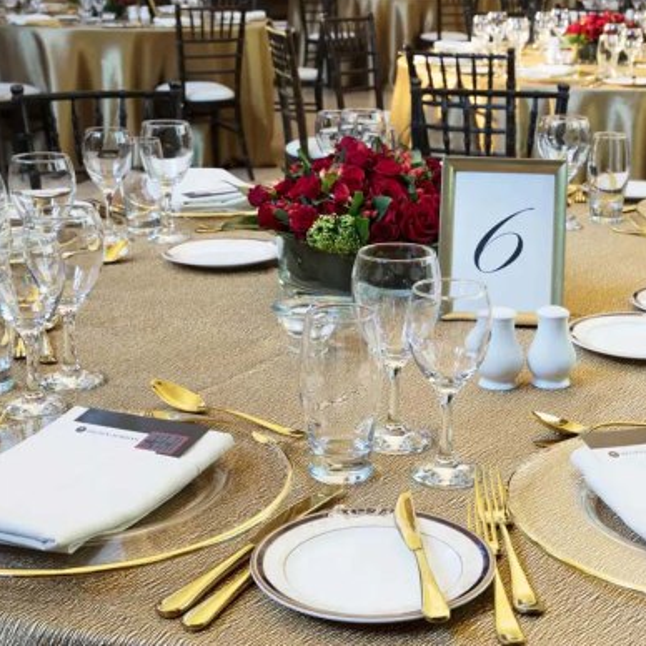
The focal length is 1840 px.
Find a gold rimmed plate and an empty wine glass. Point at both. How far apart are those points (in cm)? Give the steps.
Gold rimmed plate: at (129, 548), depth ≈ 137.9 cm
Empty wine glass: at (390, 307), depth ≈ 151.2 cm
Offset across the image ≈ 26.4 cm
Depth offset = 151.2 - 137.9 = 13.3 cm
Distance = √(offset across the image² + depth offset²) = √(26.4² + 13.3²) = 29.6 cm
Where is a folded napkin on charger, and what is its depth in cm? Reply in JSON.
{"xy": [72, 488], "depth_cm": 143.0}
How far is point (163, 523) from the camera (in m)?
1.42
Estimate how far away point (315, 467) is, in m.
1.52
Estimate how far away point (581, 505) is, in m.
1.46
